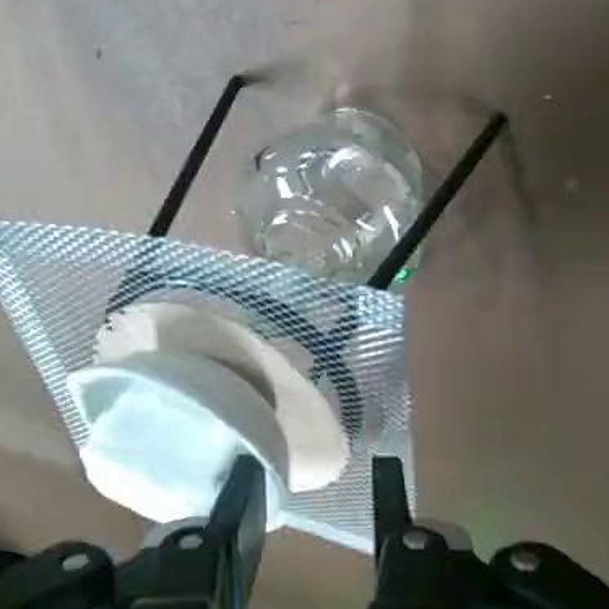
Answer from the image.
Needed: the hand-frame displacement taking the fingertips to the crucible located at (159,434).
left by 3.8 centimetres, then up by 1.5 centimetres, then back by 0.3 centimetres
